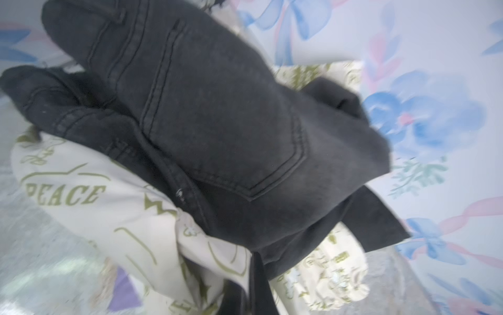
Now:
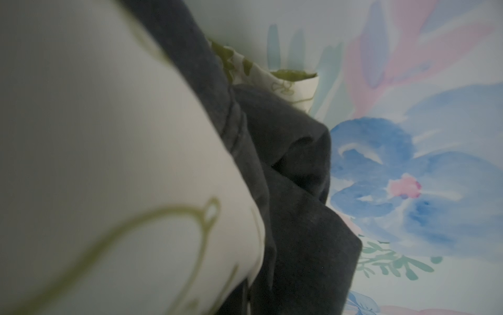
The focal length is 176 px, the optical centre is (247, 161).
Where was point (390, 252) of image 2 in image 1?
[419, 164]
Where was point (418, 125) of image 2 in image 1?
[397, 90]
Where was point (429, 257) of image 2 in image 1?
[439, 158]
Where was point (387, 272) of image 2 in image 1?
[425, 184]
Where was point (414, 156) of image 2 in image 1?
[401, 102]
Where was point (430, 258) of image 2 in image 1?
[440, 159]
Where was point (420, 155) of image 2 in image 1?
[404, 101]
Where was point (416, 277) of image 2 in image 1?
[442, 179]
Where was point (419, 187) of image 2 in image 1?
[411, 117]
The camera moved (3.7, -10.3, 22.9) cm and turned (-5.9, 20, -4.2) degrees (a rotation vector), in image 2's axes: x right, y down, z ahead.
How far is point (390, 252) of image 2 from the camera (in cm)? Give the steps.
Same point in image 1: (419, 164)
Lens distortion: small, but non-square pixels can throw off triangulation
Depth ~ 18.5 cm
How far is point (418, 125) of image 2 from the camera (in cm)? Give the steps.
Same point in image 1: (397, 90)
Lens distortion: small
Corrected for the turn = (397, 90) rotated by (5.9, -20, 4.2) degrees = (320, 92)
Shift in x = 320 - 418 = -98 px
Pixels from centre = 320 - 247 = 73 px
Depth = (focal length * move right - pixels from centre * move ahead) / shift = (176 * 3.7 - 73 * 22.9) / (-98) = (651.2 - 1671.7) / (-98) = -1020.5 / (-98) = 10.4 cm
